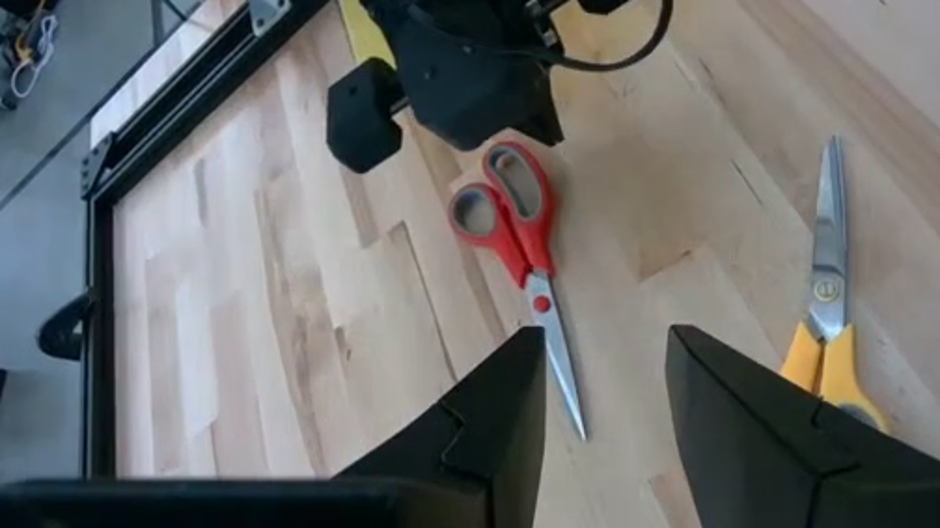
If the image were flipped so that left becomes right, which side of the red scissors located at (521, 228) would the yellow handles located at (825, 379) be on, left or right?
Left
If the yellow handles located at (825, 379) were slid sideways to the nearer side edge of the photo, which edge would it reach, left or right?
Right
